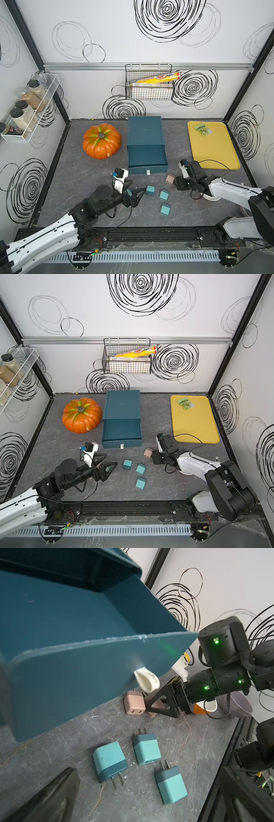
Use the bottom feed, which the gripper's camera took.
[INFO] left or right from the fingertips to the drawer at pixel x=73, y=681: Left.
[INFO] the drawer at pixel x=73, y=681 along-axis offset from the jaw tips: 1.1 centimeters.
